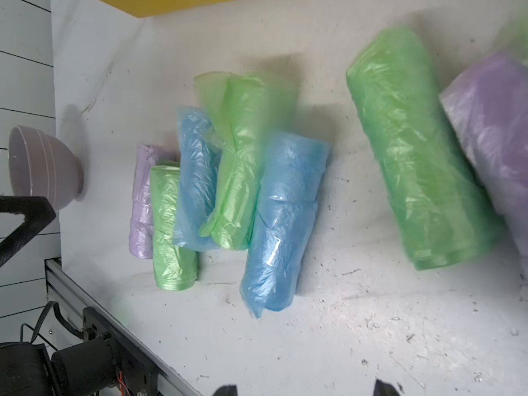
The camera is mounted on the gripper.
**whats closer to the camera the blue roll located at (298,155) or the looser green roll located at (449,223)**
The looser green roll is closer to the camera.

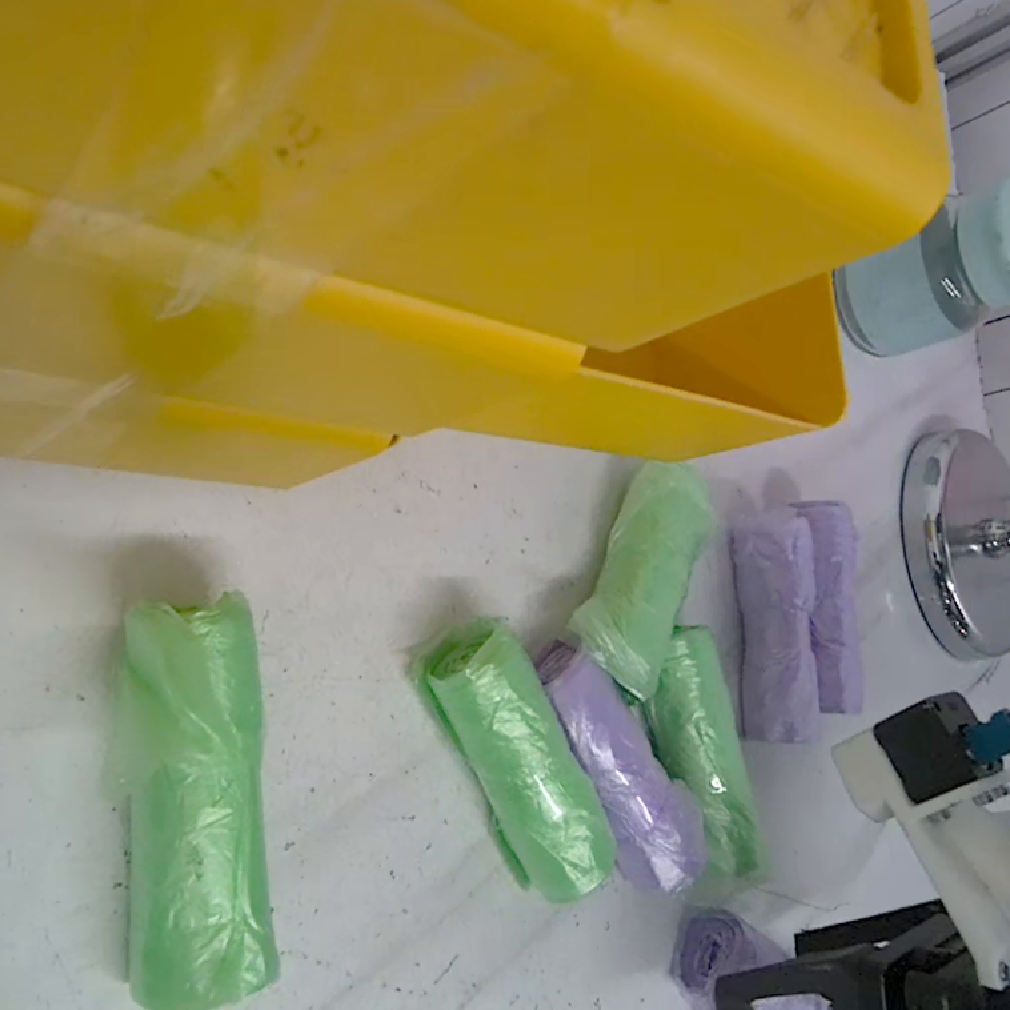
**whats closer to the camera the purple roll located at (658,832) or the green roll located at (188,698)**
The green roll is closer to the camera.

